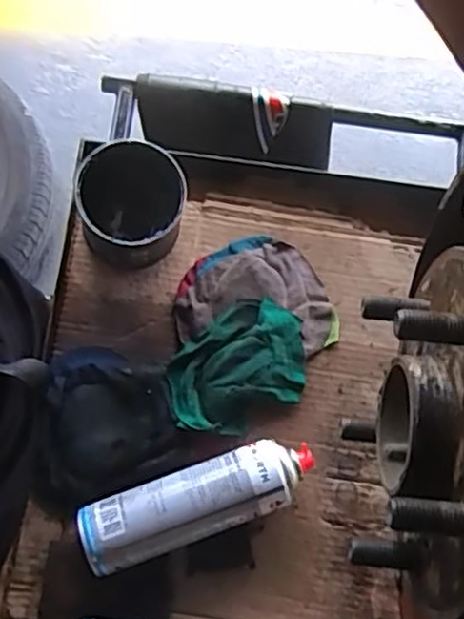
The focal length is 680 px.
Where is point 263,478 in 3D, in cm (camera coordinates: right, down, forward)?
(2.9, 15.4, 62.1)

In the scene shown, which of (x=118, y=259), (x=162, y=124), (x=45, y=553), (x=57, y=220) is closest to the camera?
(x=45, y=553)

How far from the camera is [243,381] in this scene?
676mm

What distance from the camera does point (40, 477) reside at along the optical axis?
646 mm

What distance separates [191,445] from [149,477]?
0.053m

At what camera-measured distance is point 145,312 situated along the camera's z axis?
71.7cm

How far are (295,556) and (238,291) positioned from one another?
27.1 cm

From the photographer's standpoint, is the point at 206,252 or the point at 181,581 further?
the point at 206,252

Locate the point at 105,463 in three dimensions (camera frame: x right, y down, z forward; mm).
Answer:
(-123, 149, 659)

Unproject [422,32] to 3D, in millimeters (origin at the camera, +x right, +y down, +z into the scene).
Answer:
(483, -699, 1758)

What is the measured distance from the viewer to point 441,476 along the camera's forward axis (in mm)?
260

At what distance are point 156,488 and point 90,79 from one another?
1.272 m

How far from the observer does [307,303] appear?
0.716 m

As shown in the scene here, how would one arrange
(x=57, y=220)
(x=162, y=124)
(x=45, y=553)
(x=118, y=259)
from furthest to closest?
(x=57, y=220) > (x=162, y=124) > (x=118, y=259) > (x=45, y=553)

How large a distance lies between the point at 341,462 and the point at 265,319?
0.538 ft

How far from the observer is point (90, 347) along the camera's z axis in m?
0.701

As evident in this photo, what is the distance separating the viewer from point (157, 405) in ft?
2.200

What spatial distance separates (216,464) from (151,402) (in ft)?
0.290

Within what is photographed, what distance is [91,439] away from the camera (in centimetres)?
66.6

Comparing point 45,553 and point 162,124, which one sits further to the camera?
point 162,124

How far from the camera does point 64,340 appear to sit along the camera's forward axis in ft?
2.298

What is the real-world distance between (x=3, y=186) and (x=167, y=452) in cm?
94.7

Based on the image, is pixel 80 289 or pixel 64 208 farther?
pixel 64 208
